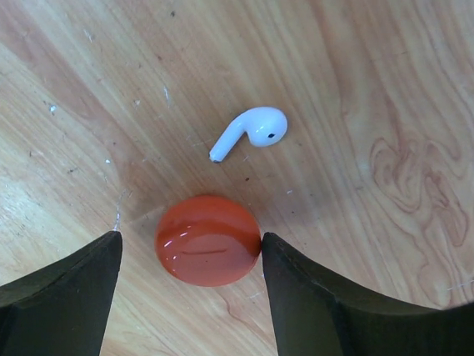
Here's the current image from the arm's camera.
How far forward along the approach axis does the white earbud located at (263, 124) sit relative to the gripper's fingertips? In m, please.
In the gripper's forward direction, the gap from the tips to the white earbud located at (263, 124) measures 0.015 m.
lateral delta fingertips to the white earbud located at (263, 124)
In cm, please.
Laterally, the white earbud located at (263, 124) lies away from the gripper tips by 2.8 cm to the right.
